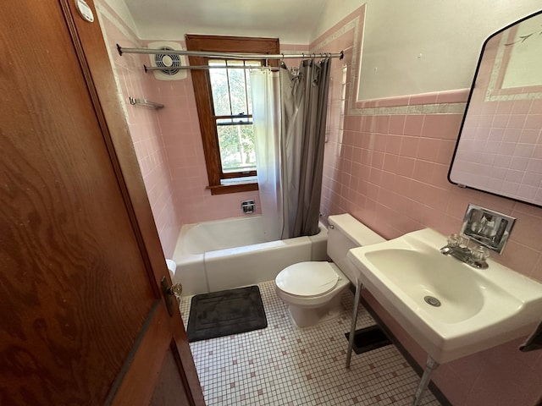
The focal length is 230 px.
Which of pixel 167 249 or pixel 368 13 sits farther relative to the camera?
pixel 167 249

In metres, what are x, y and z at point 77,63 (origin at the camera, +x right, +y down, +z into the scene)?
(-0.38, -0.27, 0.44)

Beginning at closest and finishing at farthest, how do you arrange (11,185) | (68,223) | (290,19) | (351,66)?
(11,185) → (68,223) → (351,66) → (290,19)

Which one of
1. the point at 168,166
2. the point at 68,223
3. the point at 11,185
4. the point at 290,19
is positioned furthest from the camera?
the point at 168,166

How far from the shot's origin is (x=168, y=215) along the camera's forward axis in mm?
2047

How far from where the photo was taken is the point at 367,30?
140 cm

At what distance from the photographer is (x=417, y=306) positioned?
30.2 inches

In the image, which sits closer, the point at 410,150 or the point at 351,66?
the point at 410,150

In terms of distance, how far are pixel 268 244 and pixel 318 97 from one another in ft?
4.22

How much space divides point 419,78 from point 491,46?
0.98ft

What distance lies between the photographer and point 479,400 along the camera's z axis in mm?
1033

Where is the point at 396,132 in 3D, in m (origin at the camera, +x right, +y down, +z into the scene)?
(0.71, -0.40, 1.27)

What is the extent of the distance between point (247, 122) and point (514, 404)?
8.30 ft

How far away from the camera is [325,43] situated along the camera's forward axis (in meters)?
1.89

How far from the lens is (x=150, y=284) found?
0.65m

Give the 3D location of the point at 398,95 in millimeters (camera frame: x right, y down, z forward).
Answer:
(696, -590, 1231)

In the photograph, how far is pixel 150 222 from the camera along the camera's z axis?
0.68m

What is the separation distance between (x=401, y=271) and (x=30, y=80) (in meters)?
1.35

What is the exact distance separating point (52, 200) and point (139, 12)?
6.79ft

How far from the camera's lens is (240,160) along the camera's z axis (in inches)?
101

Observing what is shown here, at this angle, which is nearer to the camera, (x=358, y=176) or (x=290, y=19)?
(x=358, y=176)

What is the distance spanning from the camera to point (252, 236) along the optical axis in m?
2.69

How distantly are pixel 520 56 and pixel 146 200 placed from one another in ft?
4.29
